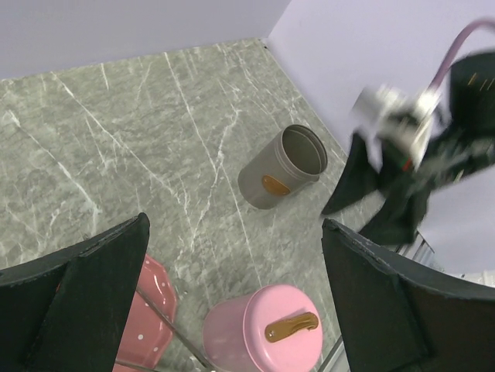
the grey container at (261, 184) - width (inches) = 3.8
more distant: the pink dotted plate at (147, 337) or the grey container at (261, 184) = grey container
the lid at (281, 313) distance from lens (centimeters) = 36.4
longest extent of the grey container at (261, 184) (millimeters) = 178
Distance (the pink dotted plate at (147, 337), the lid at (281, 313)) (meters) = 0.197
